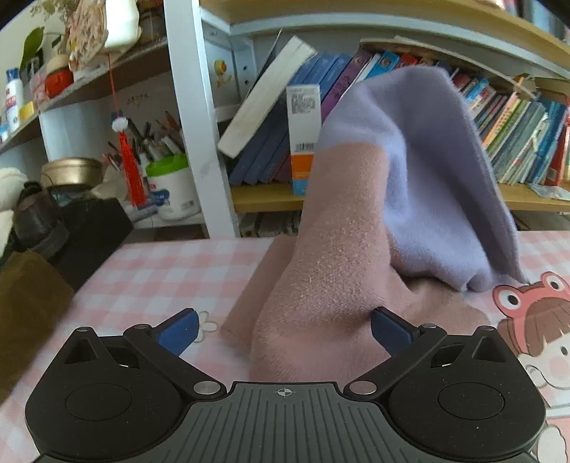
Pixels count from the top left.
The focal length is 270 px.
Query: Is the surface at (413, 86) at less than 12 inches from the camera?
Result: yes
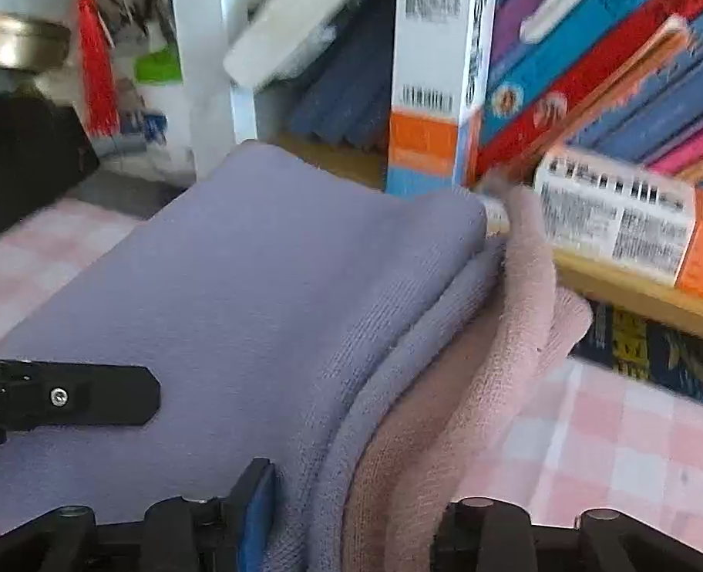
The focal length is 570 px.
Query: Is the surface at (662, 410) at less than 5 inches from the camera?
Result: no
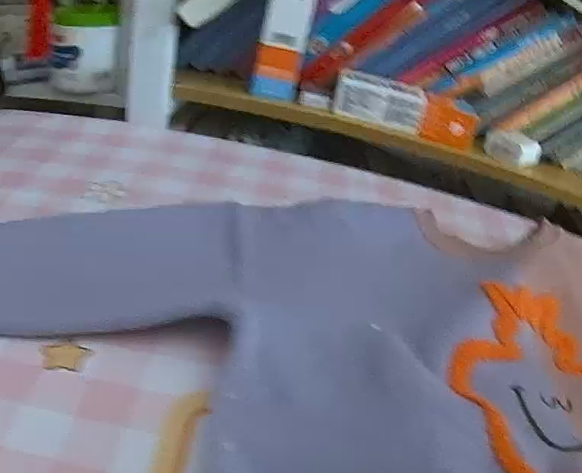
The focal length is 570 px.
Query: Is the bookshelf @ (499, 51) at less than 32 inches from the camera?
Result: yes
